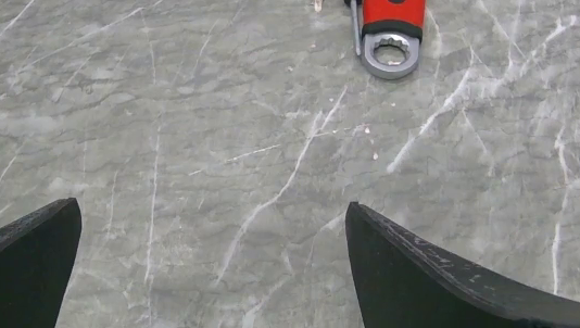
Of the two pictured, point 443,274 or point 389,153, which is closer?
point 443,274

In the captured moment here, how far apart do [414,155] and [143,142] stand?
14.6 centimetres

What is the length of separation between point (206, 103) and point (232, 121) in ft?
0.066

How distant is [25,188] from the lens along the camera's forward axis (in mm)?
245

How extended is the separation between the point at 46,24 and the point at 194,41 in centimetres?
11.0

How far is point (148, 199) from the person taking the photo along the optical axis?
0.240 meters

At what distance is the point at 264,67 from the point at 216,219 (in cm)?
10.0

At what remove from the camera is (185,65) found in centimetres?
28.4

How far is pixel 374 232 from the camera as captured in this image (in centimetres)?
12.6

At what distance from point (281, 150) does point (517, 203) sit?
11.6 cm

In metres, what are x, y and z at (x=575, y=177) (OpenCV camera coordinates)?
(0.136, 0.006, 0.244)

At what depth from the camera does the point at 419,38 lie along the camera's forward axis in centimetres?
27.8

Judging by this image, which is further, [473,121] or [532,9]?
[532,9]

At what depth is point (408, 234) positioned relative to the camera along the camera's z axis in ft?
0.390

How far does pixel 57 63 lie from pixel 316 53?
0.548 feet

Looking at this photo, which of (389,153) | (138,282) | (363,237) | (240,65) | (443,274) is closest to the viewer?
(443,274)

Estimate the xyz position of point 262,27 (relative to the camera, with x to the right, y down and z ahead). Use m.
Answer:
(-0.018, -0.087, 0.297)

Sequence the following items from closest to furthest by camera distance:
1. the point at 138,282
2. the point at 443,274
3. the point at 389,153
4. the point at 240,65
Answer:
the point at 443,274, the point at 138,282, the point at 389,153, the point at 240,65

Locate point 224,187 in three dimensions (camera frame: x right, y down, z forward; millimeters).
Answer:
(-35, 12, 243)

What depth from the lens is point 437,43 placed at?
0.287 meters

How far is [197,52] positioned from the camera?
0.947 ft

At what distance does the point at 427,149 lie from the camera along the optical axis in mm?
253

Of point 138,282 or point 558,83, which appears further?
point 558,83
